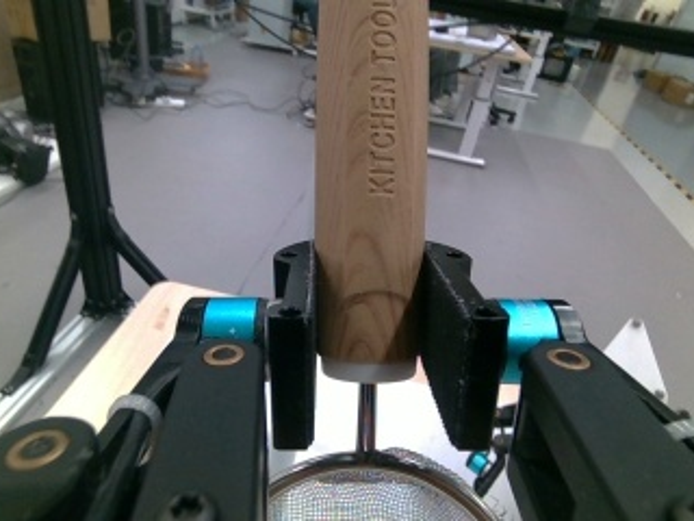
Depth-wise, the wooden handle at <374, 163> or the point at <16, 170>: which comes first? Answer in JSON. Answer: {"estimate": "wooden handle at <374, 163>"}
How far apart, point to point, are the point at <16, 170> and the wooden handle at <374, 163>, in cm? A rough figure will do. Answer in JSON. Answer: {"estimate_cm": 222}
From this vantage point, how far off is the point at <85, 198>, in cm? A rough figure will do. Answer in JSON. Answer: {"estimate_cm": 114}
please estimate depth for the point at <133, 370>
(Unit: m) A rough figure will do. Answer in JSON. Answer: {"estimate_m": 0.50}
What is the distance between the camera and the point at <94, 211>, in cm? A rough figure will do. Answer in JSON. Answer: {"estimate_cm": 117}
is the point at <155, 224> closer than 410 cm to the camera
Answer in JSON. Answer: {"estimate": true}
